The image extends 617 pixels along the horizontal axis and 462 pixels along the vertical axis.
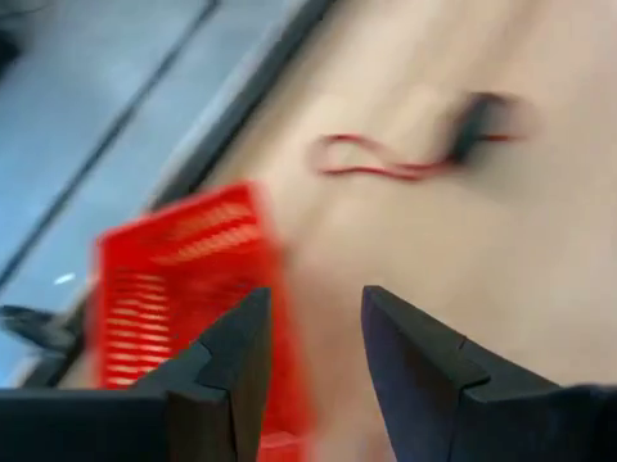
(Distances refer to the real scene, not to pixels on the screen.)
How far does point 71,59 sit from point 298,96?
223.5 centimetres

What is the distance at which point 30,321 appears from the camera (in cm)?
28.2

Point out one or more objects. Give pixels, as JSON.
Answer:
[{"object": "black band", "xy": [465, 140]}]

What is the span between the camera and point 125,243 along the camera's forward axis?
0.837 ft

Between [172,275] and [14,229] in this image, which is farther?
[14,229]

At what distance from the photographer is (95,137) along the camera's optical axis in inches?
69.02

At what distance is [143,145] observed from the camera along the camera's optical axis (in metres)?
1.637

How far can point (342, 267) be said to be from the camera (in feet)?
0.850

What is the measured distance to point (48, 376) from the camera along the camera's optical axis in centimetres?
27.5

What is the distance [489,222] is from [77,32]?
8.257 feet

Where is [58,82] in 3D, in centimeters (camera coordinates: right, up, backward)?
(-125.1, 74.3, -200.3)

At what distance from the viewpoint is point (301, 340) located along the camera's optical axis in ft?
0.822

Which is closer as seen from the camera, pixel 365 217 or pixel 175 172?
pixel 365 217

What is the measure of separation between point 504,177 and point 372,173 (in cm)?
7.8

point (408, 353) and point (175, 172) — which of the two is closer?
point (408, 353)

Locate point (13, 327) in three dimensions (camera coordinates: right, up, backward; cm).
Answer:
(-20.3, -6.7, -27.2)

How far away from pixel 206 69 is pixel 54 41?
1.119 m

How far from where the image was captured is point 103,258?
247 millimetres
